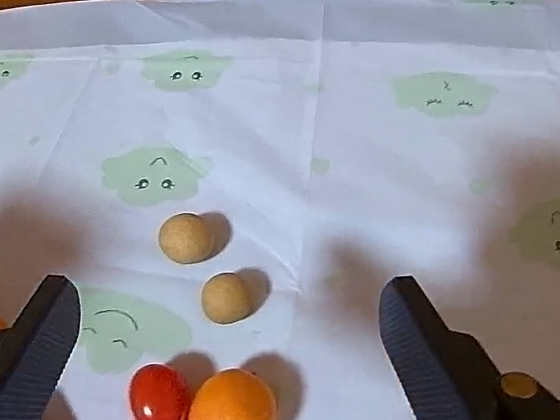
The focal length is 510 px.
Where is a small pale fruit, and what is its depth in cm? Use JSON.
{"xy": [227, 299], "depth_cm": 22.1}
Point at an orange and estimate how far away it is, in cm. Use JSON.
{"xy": [231, 413], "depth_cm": 17.4}
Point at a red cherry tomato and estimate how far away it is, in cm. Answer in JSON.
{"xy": [158, 391], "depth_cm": 19.0}
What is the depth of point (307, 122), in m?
0.307
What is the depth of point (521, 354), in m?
0.191
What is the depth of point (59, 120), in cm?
33.9
